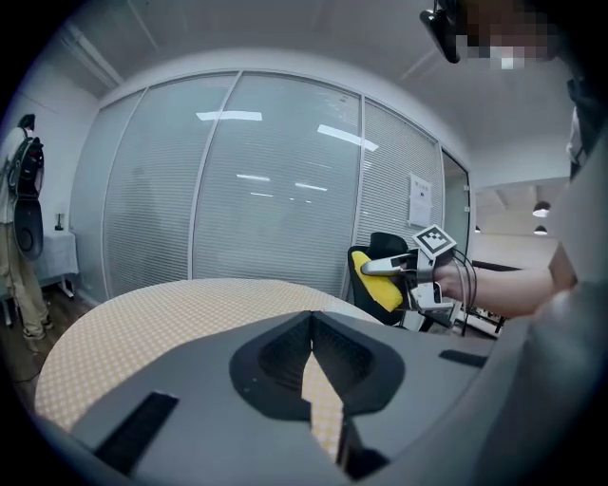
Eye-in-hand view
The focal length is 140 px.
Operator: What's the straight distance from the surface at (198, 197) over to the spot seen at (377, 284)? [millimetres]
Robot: It comes to 1037 mm.
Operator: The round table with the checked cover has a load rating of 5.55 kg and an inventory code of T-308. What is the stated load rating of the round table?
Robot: 5.55 kg
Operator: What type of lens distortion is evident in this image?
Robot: The image shows strong fisheye distortion, with straight lines curving and the corners darkened.
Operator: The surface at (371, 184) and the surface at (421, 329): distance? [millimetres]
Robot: approx 1101 mm
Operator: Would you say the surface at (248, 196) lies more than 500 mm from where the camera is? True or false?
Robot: true
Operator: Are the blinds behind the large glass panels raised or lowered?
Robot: Lowered
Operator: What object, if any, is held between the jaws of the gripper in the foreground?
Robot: No object is visible between the jaws of the foreground gripper.
